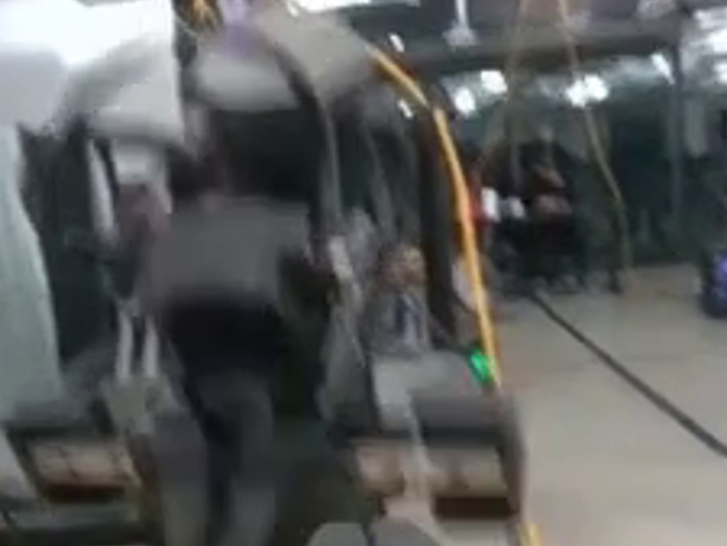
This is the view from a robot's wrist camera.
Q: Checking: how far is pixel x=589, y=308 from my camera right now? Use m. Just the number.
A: 6.897
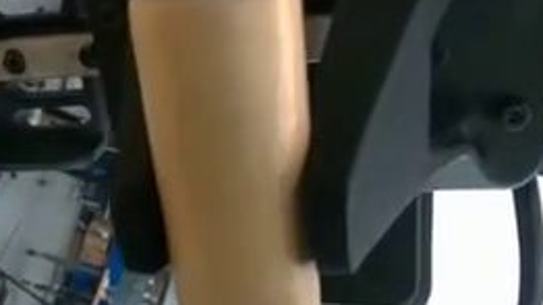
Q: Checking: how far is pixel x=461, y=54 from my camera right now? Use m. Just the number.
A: 0.125
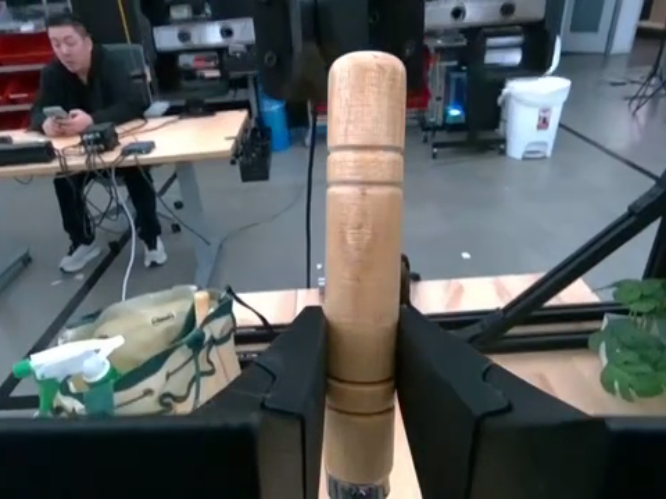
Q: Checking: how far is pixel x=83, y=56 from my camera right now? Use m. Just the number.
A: 2.278
